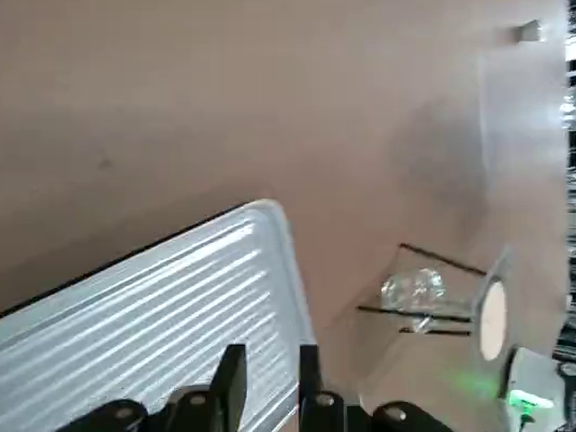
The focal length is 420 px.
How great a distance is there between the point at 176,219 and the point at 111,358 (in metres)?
0.10

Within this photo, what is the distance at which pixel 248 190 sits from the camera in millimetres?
344

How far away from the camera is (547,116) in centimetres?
104.0

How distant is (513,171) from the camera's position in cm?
85.7

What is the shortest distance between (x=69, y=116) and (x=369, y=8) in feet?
1.14

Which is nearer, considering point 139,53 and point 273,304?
point 139,53

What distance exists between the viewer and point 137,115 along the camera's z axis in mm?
273

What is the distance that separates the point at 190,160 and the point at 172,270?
0.260 ft

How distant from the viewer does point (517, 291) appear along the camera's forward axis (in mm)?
928

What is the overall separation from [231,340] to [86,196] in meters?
0.16

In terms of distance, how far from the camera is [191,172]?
0.30 metres

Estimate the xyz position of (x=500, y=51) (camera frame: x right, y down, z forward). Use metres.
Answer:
(0.392, -0.305, 0.767)

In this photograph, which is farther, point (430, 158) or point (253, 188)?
point (430, 158)

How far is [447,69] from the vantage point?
0.61m

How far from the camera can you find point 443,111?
1.976ft

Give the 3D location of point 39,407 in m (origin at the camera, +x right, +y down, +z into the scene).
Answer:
(-0.138, 0.107, 0.228)

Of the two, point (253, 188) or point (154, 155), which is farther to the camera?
point (253, 188)
